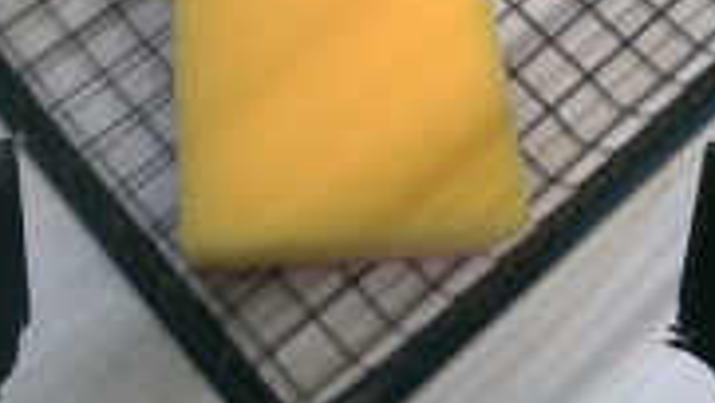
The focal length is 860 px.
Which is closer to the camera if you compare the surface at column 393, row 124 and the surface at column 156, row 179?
The surface at column 393, row 124.
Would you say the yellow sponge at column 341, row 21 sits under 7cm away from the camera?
No.
